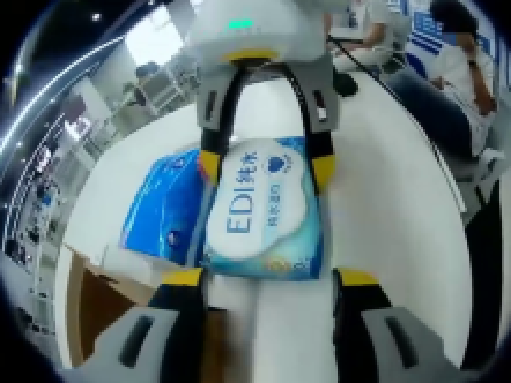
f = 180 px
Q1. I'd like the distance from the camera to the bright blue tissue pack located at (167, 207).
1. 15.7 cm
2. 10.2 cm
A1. 1

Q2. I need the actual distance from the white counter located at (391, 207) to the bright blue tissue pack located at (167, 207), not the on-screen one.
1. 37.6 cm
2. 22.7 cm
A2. 2

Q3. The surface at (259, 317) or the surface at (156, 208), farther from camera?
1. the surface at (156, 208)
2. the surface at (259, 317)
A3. 1

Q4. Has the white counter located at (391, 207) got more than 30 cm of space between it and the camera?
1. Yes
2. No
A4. 2

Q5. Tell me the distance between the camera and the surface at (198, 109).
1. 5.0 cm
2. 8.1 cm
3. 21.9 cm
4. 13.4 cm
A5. 4

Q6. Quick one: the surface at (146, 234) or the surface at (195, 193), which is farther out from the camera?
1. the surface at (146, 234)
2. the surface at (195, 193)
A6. 2

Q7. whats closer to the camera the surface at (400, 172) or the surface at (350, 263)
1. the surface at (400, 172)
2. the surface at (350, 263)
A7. 2

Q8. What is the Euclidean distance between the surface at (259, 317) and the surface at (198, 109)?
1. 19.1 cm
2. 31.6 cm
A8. 1

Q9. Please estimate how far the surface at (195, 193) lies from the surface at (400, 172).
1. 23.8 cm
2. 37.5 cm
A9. 1

